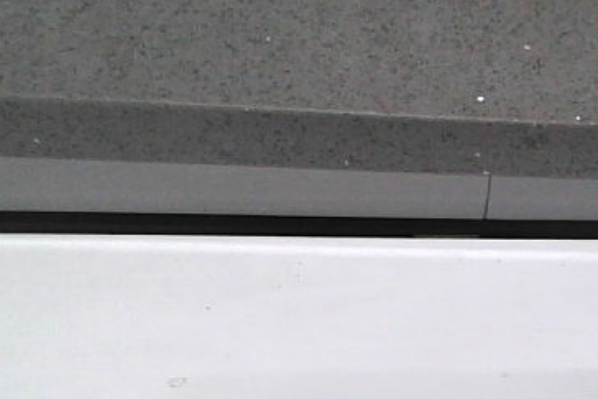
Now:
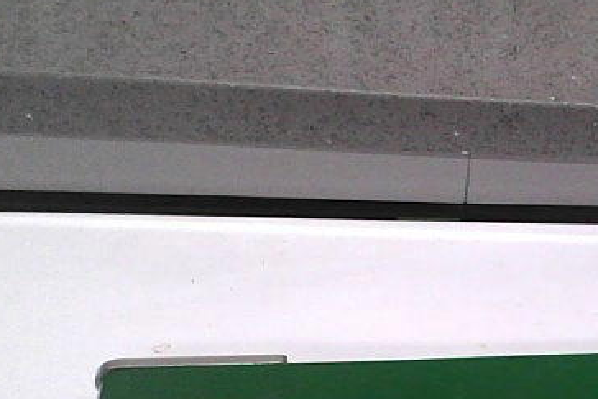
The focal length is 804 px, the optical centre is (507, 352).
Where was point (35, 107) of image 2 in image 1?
[43, 132]
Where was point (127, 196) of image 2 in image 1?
[139, 215]
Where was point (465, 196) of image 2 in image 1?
[486, 213]
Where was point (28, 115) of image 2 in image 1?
[36, 140]
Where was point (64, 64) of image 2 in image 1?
[73, 88]
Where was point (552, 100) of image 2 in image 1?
[578, 121]
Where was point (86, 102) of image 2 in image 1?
[96, 126]
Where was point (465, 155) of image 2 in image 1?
[487, 175]
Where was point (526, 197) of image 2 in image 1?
[548, 214]
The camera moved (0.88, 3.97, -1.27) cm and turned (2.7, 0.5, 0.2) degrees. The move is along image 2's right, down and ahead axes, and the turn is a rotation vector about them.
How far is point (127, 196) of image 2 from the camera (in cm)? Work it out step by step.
In image 1: (139, 215)
Lens distortion: small
With the camera's turn undone = (139, 215) rotated by (-2.7, -0.5, -0.2) degrees = (133, 255)
Parallax in y = 255 − 196 = 59 px
Pixels from centre = 255 − 352 = -97 px
Depth = (focal length × move down − pixels from centre × move ahead) ÷ parallax = (804 × 3.97 − (-97) × (-1.27)) ÷ 59 = (3191.88 − 123.19) ÷ 59 = 3068.69 ÷ 59 = 52.0 cm
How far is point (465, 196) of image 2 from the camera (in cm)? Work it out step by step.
In image 1: (486, 213)
Lens distortion: small
With the camera's turn undone = (486, 213) rotated by (-2.7, -0.5, -0.2) degrees = (479, 252)
Parallax in y = 252 − 196 = 56 px
Pixels from centre = 252 − 352 = -100 px
Depth = (focal length × move down − pixels from centre × move ahead) ÷ parallax = (804 × 3.97 − (-100) × (-1.27)) ÷ 56 = (3191.88 − 127) ÷ 56 = 3064.88 ÷ 56 = 54.7 cm
